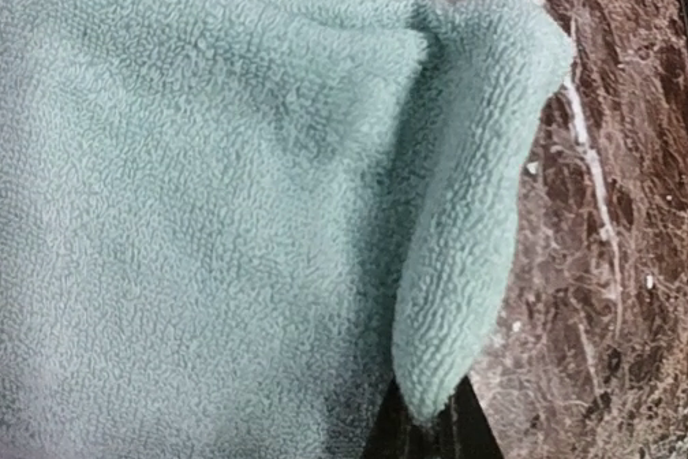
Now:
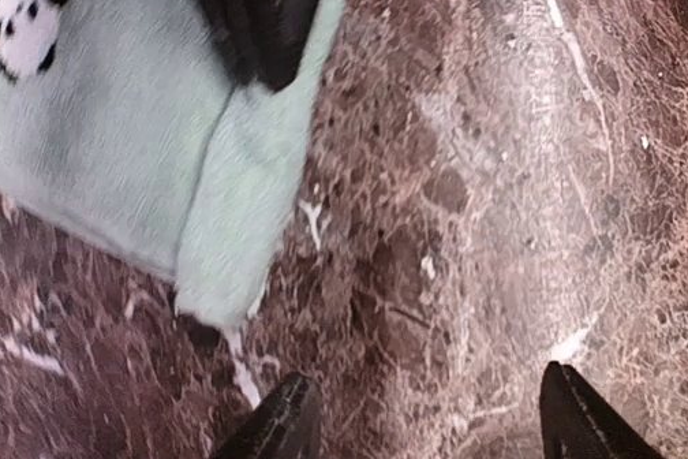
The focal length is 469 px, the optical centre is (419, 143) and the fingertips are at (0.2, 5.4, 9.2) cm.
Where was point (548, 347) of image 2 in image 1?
out of view
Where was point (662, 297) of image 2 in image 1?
[645, 435]
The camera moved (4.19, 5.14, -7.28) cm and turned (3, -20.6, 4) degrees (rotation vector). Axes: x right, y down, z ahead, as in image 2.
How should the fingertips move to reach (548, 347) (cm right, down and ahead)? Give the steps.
In image 1: out of view, so can't triangulate
Depth by eye ≈ 16.6 cm
Right of the camera ≈ 5.0 cm
Down from the camera ≈ 7.9 cm
Offset = (right, down, depth) - fingertips = (5.0, 7.9, 16.6) - (0.2, 5.4, 9.2) = (4.8, 2.5, 7.4) cm
Would the fingertips close on that exact spot? no
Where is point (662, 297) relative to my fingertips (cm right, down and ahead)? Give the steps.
In image 1: (645, 435)
Lens distortion: too large to triangulate
Depth by eye ≈ 17.2 cm
Right of the camera ≈ 10.2 cm
Down from the camera ≈ 6.5 cm
Offset = (right, down, depth) - fingertips = (10.2, 6.5, 17.2) - (0.2, 5.4, 9.2) = (10.0, 1.1, 8.0) cm
Would the fingertips close on that exact spot? no
